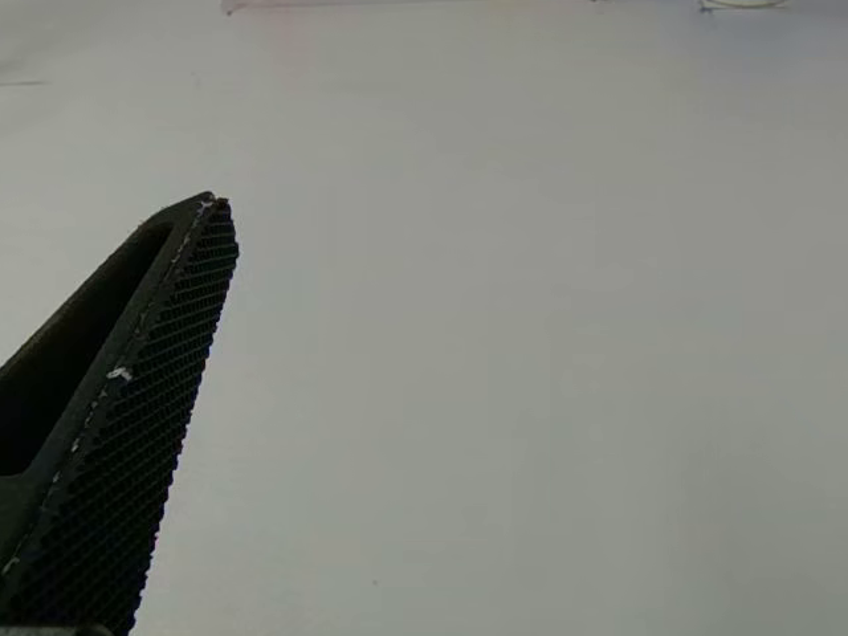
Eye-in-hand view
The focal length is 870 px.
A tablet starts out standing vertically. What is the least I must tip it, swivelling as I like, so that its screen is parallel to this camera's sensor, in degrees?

43

